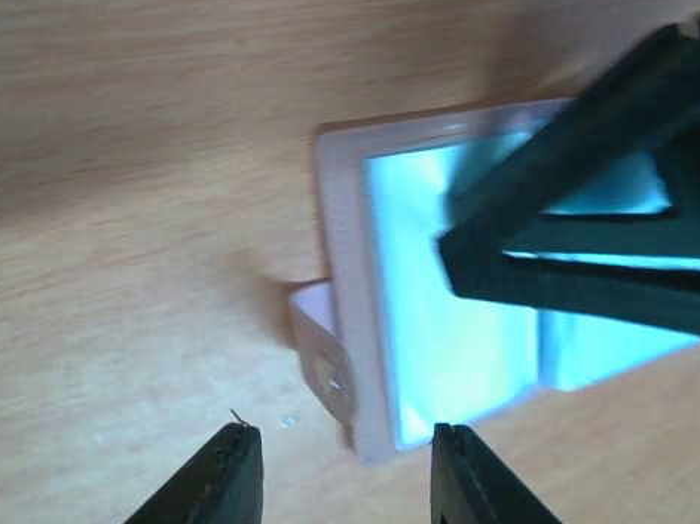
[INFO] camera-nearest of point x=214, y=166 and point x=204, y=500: point x=204, y=500
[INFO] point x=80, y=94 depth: 12.9 cm
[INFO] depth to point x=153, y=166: 14.0 cm
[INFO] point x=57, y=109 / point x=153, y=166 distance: 2.4 cm
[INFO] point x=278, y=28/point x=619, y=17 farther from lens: point x=619, y=17
